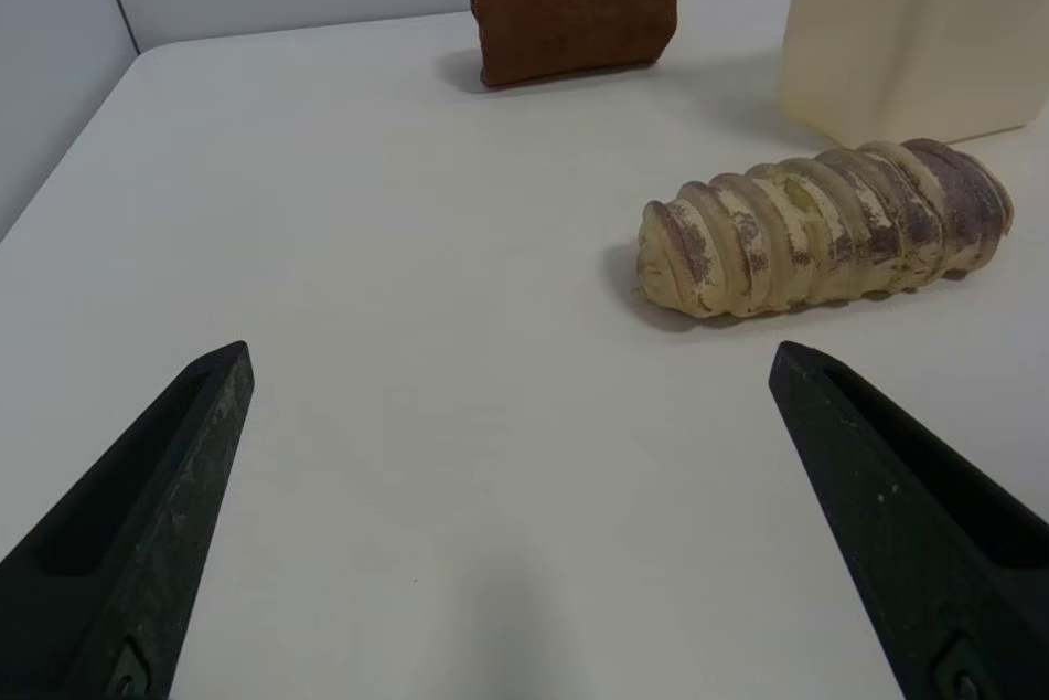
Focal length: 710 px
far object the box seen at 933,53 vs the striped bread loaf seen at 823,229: box
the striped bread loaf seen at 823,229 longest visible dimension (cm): 15.0
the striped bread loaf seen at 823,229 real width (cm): 6.3
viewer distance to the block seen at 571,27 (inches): 17.4
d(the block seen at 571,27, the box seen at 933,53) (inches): 7.9
